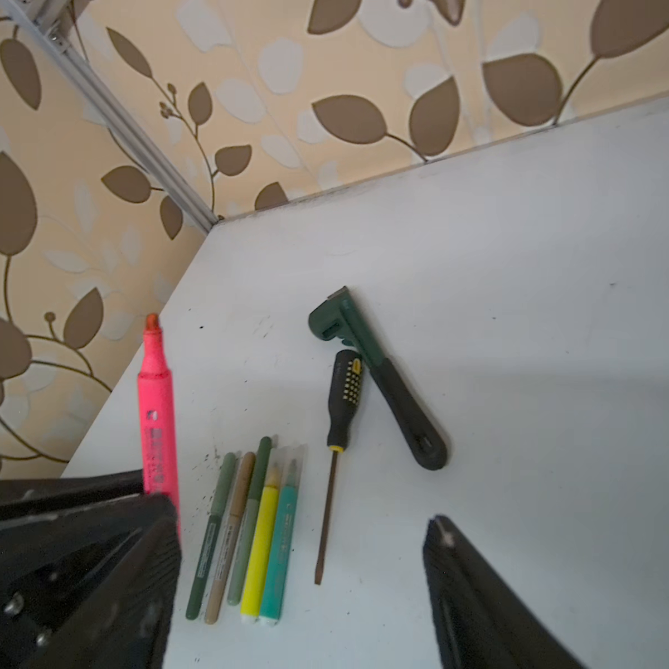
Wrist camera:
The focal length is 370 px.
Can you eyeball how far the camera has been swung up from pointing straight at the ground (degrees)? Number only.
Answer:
46
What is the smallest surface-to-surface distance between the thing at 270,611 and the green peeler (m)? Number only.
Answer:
0.096
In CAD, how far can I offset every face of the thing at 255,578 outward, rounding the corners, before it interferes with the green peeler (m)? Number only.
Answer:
0.114
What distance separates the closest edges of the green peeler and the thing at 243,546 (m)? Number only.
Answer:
0.109
